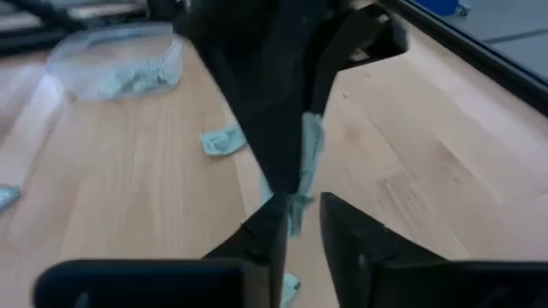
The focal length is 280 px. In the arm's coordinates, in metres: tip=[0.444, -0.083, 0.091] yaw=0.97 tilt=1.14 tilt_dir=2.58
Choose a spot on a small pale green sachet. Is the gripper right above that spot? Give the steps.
Small pale green sachet: pixel (310, 154)
Going straight down, the gripper lands at: (304, 291)
Gap right in the image ≈ 0.005 m
Gap up in the image ≈ 0.019 m
Image right, in the arm's axes = (cos(yaw), sin(yaw)) = (cos(0.97), sin(0.97)) = (0.565, 0.825)
Image up, in the arm's axes = (-sin(yaw), cos(yaw)) = (-0.825, 0.565)
Move = gap right * image right + gap up * image up = 0.005 * (0.565, 0.825) + 0.019 * (-0.825, 0.565) = (-0.013, 0.015) m
New position = tip + move = (0.444, -0.083) + (-0.013, 0.015) = (0.431, -0.068) m
Distance to move = sqrt((-0.013)^2 + 0.015^2) = 0.01985 m
Lined up (within 0.02 m)? 0.01985 < 0.02, so yes
